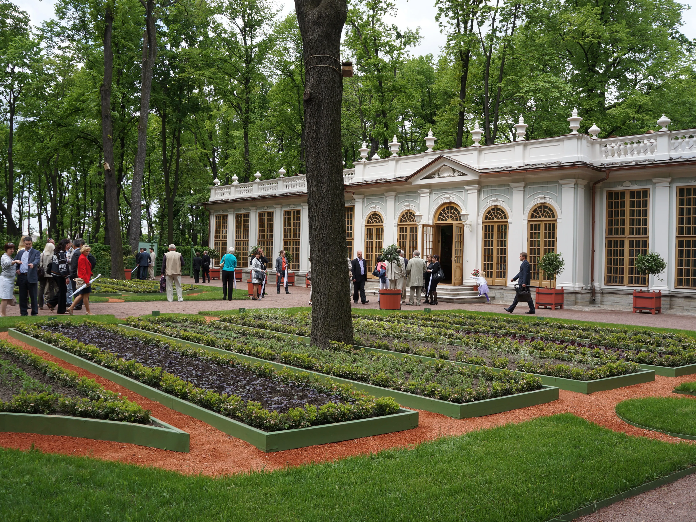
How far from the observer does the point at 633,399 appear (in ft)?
22.8

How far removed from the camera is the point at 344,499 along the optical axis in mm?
3774

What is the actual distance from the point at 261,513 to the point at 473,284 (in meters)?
20.4

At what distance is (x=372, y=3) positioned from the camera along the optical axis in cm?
3160

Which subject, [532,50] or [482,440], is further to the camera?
[532,50]

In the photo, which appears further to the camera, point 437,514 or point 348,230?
point 348,230

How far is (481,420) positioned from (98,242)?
50.1 metres

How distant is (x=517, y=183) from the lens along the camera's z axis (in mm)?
22096

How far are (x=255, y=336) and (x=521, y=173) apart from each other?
14391mm

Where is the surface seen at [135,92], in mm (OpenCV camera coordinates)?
(-12649, -10008, 33504)

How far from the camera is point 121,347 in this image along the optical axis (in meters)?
8.97

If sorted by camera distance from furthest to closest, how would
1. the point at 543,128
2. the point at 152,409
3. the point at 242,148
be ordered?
the point at 242,148, the point at 543,128, the point at 152,409

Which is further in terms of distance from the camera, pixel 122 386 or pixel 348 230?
pixel 348 230

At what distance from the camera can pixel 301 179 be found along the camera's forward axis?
30.5m

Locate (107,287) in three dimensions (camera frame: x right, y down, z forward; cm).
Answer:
(-885, 96, 2065)

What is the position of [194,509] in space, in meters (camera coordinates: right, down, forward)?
(-0.95, 1.54, 3.49)

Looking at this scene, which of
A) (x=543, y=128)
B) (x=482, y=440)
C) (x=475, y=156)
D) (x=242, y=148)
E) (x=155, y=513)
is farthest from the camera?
(x=242, y=148)

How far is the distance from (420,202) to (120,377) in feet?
64.0

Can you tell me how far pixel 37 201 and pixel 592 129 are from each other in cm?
5142

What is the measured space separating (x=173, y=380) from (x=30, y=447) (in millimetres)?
1918

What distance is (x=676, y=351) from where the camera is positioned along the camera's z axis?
386 inches

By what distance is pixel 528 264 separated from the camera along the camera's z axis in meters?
17.5

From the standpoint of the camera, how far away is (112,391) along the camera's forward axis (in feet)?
21.4
